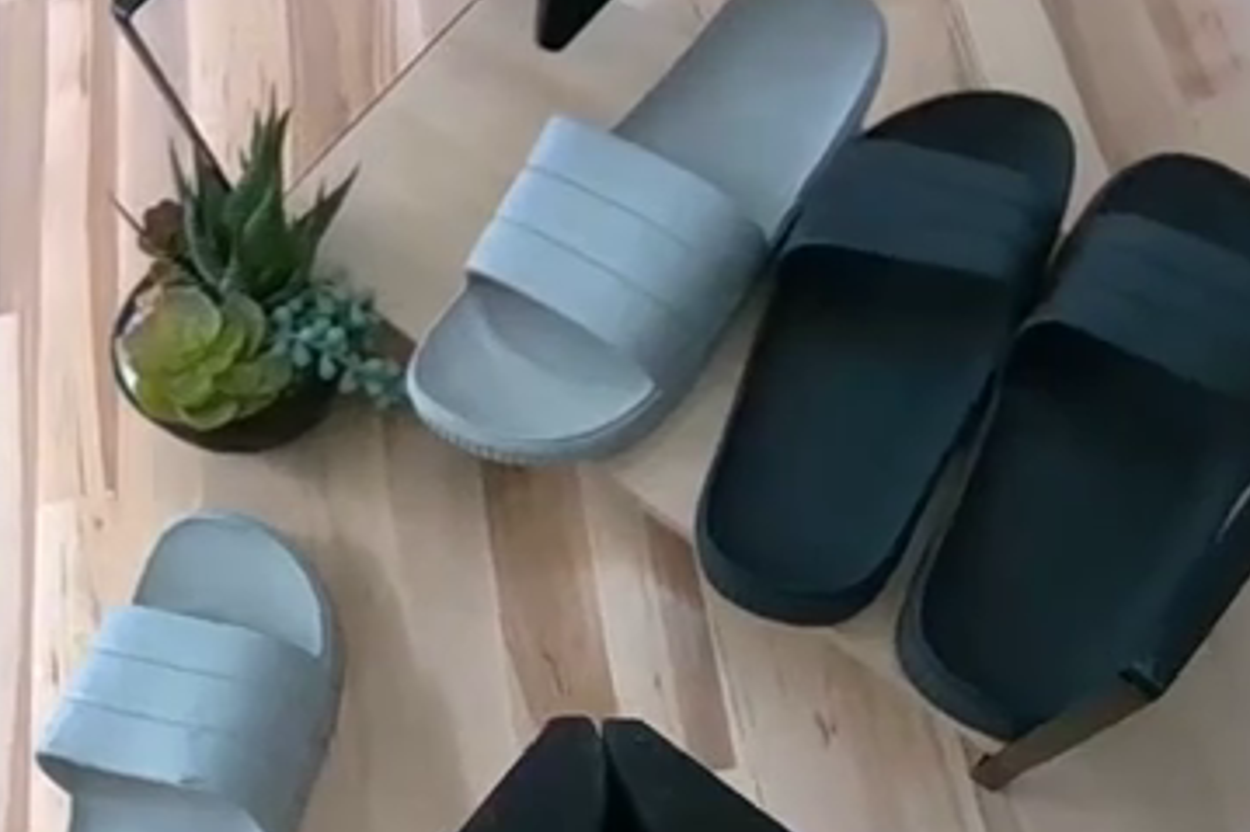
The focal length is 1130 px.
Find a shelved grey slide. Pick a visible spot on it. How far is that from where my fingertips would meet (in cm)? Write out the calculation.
Where the fingertips would meet: pixel (616, 778), depth ≈ 11.0 cm
Shelved grey slide: pixel (182, 743), depth ≈ 43.7 cm
Ahead = object depth − fingertip depth = 43.7 − 11.0 = 32.7 cm
Right of the fingertips ≈ -13.8 cm
Down from the fingertips ≈ 4.4 cm
Total distance = √(ahead² + right² + down²) = √(32.7² + (-13.8)² + 4.4²) = 35.8 cm
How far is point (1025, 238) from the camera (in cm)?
41.3
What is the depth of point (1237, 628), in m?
0.443
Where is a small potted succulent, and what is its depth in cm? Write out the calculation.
Pixel: (245, 332)
Opposite edges: (198, 163), (282, 443)
Size in the image = √((282 − 198)² + (443 − 163)²) = 292 px
Physical size ≈ 12.4 cm
Depth = focal length × physical size / size in the image = 1130 × 12.4 / 292 = 48.0 cm
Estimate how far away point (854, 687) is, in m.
0.464
